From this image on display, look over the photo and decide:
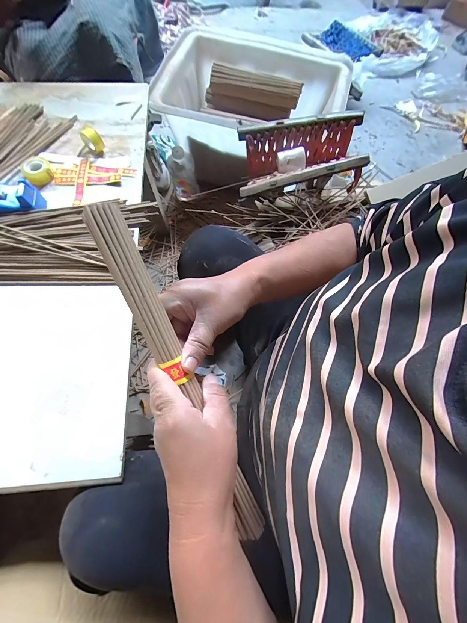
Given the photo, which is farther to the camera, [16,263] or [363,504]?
[16,263]

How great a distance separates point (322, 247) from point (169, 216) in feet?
2.661

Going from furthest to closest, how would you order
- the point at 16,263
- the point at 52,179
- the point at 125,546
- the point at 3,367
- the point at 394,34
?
the point at 394,34, the point at 52,179, the point at 16,263, the point at 3,367, the point at 125,546

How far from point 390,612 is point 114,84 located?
0.881m

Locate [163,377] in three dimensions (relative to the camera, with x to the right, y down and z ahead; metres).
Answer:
(-0.059, 0.055, 0.223)

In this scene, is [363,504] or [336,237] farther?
[336,237]

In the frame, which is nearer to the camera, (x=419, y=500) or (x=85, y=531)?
(x=419, y=500)

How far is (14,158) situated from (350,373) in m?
0.679

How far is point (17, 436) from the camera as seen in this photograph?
1.137ft

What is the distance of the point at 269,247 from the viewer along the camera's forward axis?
2.324 ft

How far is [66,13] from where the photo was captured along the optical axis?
2.092 ft

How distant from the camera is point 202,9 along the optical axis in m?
1.532

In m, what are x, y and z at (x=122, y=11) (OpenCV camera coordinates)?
(-0.288, -0.774, 0.687)

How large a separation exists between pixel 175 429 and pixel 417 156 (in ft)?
4.885

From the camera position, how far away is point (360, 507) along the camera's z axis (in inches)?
5.45

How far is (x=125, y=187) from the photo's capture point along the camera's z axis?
0.497 m

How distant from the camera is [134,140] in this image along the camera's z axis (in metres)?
0.543

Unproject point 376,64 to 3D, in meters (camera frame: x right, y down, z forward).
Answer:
(0.674, -1.167, 1.255)

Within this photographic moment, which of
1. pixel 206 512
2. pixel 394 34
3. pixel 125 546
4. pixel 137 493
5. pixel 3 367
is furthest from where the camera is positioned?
pixel 394 34

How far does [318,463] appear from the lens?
0.166 metres

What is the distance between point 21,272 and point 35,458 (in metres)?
0.273

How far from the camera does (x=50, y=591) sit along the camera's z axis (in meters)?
0.354

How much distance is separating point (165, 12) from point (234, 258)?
74.34 inches
